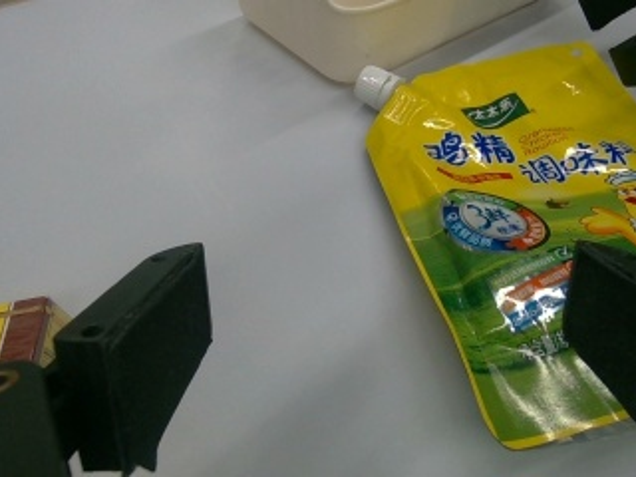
What's the spatial distance between the point at (58, 44) and the point at (521, 209)? Measure in m.

0.317

Please report the distance between the lens and the point at (249, 118). Measure in m.

0.244

What distance is the point at (521, 209) from the camera at? Measure in m.

0.170

From the camera, how far is the point at (116, 406)? Measure in m.

0.065

Determine whether the point at (46, 158) is positioned farther from the camera than the point at (58, 44).

no

Based on this photo, what's the distance between the point at (46, 158) and the point at (553, 307)? Measure in m.

0.247

Work out how far the point at (338, 396) is from the camera's viewpoint. Measure in m.

0.148

